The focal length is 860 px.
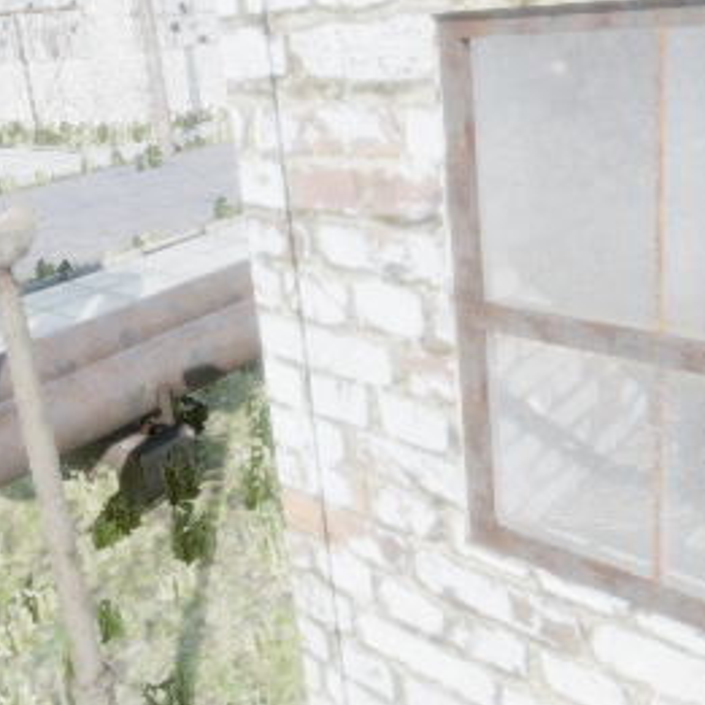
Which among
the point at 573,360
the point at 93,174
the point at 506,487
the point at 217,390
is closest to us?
the point at 506,487

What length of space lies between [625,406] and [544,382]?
1456 millimetres

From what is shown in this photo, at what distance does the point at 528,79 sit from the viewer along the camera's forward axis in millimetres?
4916

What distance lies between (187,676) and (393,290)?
3.44 meters

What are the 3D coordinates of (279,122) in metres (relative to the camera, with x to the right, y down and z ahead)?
(-0.30, -0.97, 3.51)

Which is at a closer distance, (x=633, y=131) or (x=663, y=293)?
(x=633, y=131)

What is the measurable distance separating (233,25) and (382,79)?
31.7 inches

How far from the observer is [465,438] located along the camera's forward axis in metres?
3.52

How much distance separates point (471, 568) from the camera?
372 centimetres

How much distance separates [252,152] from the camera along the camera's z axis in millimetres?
3678

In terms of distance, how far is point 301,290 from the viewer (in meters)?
3.79

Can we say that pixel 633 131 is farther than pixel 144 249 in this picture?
No

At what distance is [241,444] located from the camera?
27.7ft

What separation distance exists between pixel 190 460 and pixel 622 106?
14.7 feet

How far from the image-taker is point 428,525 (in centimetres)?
380

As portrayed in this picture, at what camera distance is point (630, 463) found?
6.65 meters

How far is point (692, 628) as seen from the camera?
3.14 m

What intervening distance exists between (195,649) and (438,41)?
447 cm

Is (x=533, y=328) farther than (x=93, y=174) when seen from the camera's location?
No

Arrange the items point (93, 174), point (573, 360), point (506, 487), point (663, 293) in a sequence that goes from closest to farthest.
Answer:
point (506, 487) < point (573, 360) < point (663, 293) < point (93, 174)

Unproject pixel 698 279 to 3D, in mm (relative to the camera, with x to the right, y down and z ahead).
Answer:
(3100, -692, 7704)

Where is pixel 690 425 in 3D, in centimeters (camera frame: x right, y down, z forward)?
(276, 55, 716)

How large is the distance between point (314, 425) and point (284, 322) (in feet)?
1.64
